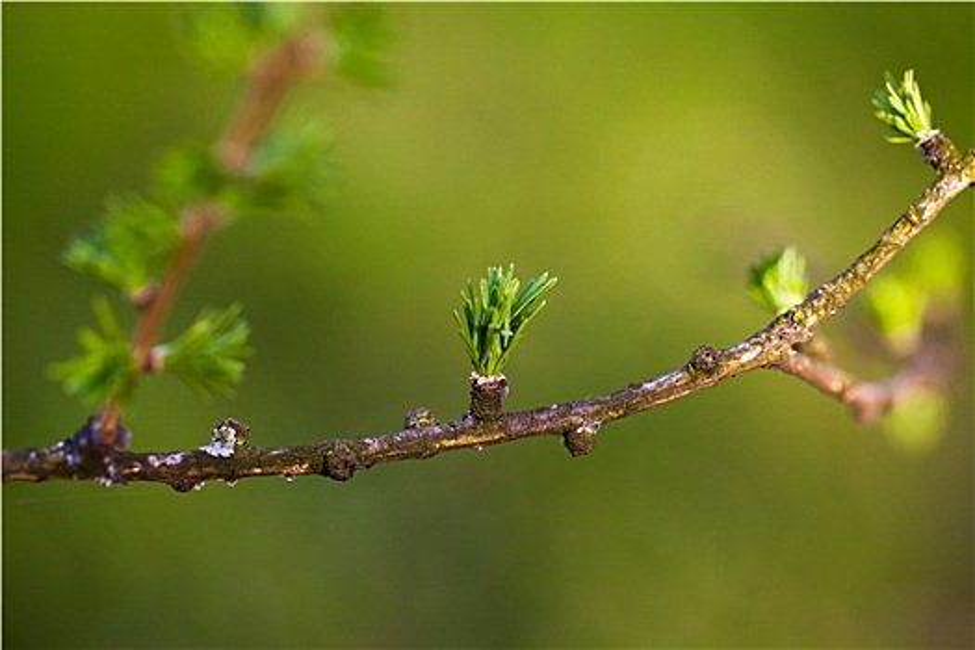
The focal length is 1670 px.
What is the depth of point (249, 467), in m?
0.19
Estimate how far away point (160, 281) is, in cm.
23.0
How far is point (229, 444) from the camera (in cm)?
19.8
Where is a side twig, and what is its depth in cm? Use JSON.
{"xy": [208, 216], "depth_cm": 23.1}
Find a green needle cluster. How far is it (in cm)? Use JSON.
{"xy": [498, 316], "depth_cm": 20.3}
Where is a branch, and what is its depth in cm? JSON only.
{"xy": [561, 415], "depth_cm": 19.6}
